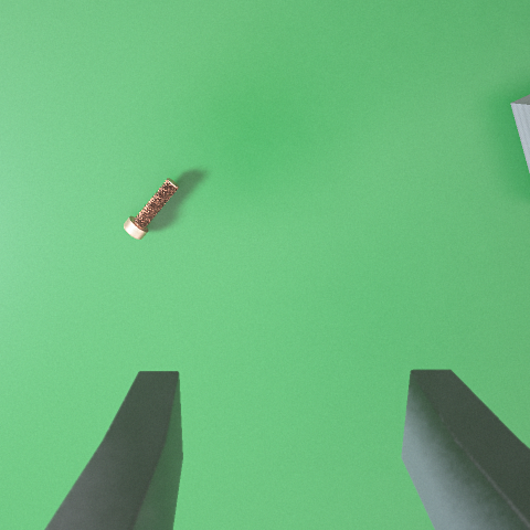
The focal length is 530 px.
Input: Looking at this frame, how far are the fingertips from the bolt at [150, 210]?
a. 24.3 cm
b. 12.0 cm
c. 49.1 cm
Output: b
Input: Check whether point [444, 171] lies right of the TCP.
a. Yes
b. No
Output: a
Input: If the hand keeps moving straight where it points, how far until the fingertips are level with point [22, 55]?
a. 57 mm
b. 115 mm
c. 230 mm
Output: b
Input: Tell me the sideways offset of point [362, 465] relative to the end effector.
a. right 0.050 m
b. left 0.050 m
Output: a
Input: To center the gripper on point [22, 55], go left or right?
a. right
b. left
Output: b
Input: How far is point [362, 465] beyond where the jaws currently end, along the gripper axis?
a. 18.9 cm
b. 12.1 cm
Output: b
